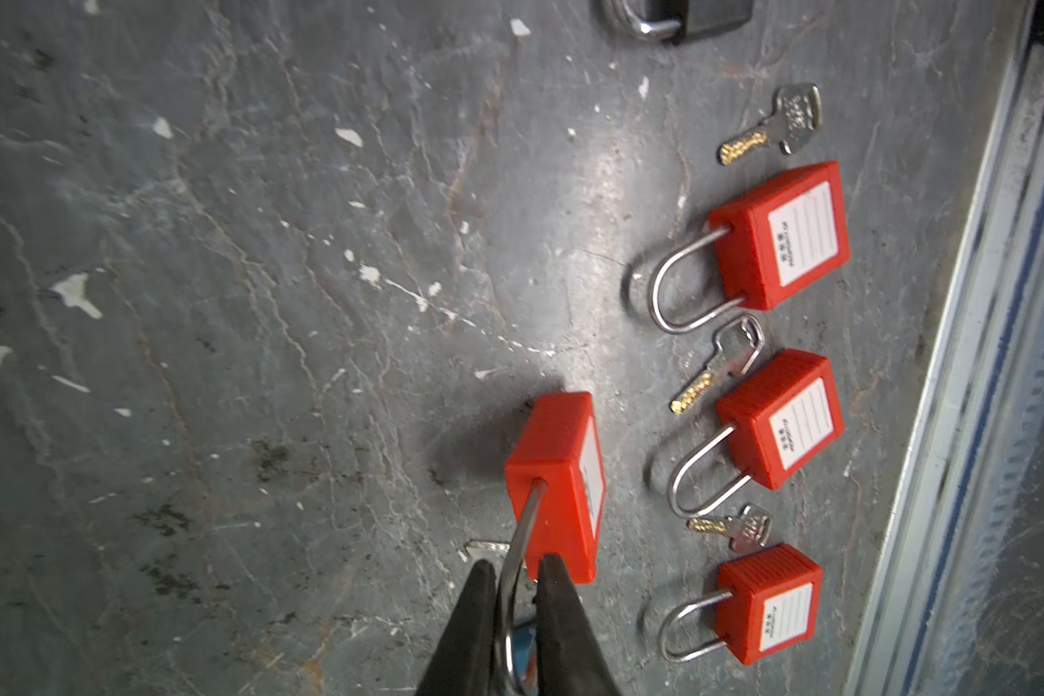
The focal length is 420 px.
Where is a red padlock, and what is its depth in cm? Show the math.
Position in the image: (778, 237)
Edges: (726, 205), (779, 303)
Size in pixels = √((779 − 726)² + (303 − 205)²) = 111 px
True size ≈ 4.0 cm
Depth = focal length × true size / size in pixels = 420 × 4.0 / 111 = 15.1 cm
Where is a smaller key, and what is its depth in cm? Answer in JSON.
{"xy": [795, 119], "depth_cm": 16.8}
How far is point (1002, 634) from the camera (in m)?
0.32
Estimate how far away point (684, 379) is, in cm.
17.6
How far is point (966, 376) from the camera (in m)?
0.24
